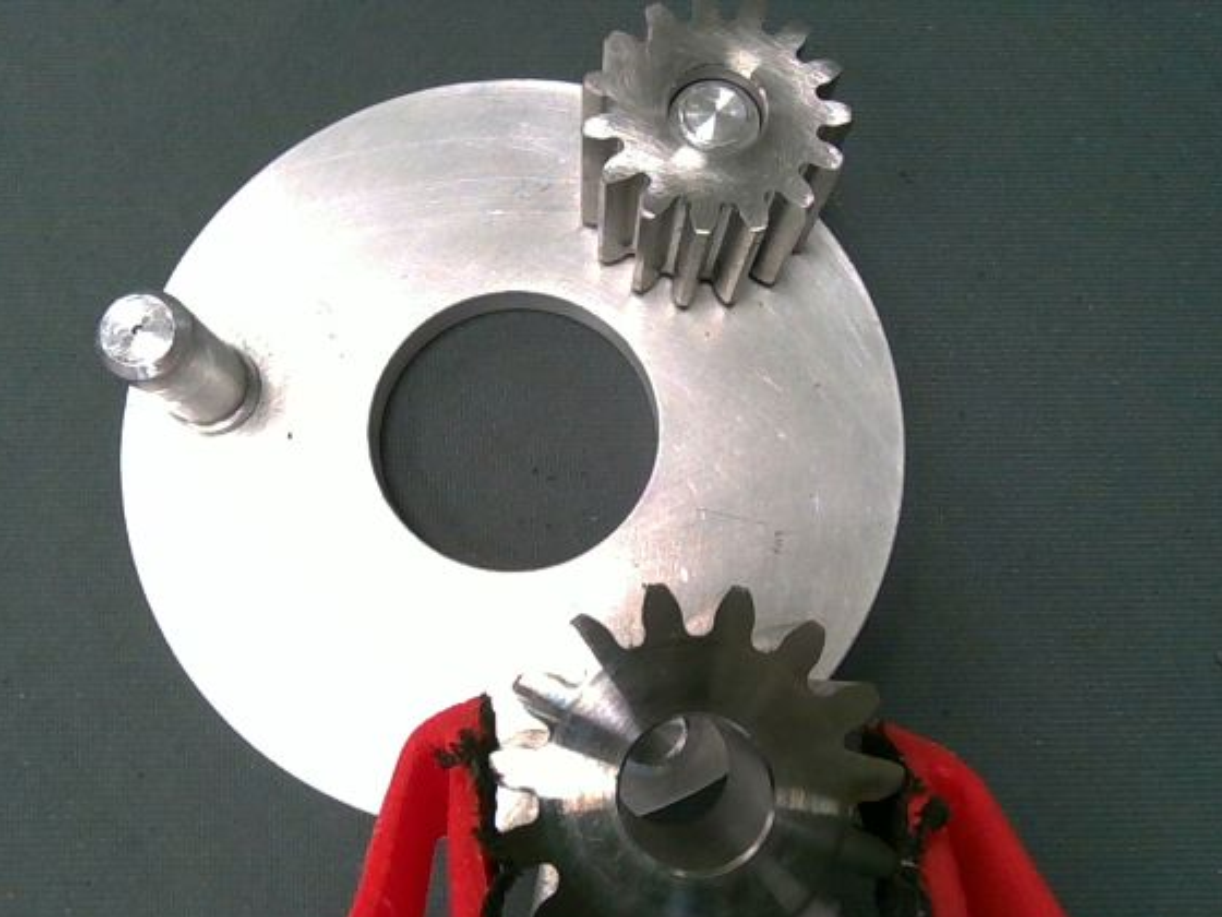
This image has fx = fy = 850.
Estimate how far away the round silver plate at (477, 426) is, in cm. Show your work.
Physical span ≈ 13.0 cm
Endpoints: (129, 533), (872, 306)
Span in the image = sqrt((872 - 129)^2 + (533 - 306)^2) = 777 px
Distance from the camera = focal length * physical span / span in the image = 850 * 13.0 / 777 = 14.2 cm
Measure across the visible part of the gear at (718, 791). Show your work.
Physical span ≈ 3.4 cm
Endpoints: (514, 862), (844, 748)
Span in the image = sqrt((844 - 514)^2 + (862 - 748)^2) = 349 px
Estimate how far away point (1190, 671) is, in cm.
14.5
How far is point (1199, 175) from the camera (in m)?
0.159
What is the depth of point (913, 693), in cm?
14.3
